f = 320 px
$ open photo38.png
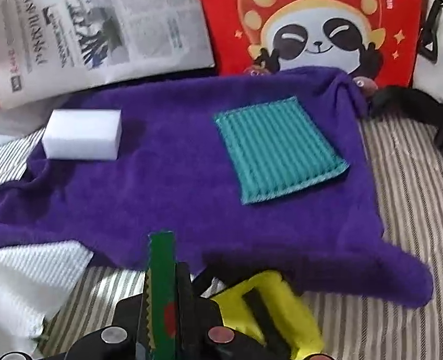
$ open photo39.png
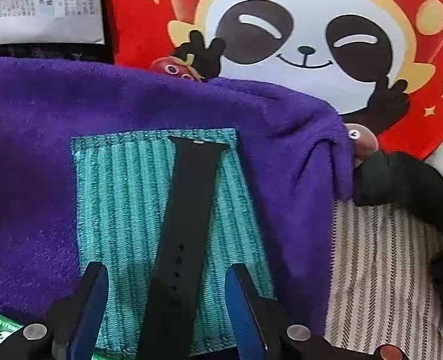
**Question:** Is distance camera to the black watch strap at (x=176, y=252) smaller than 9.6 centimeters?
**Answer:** no

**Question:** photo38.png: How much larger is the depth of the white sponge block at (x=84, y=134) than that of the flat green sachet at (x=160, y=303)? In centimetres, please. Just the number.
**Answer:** 23.4

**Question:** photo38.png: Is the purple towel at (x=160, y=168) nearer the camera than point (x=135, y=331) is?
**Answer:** no

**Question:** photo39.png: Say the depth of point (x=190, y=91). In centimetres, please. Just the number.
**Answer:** 17.5

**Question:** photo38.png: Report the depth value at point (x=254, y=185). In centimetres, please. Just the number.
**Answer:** 26.1

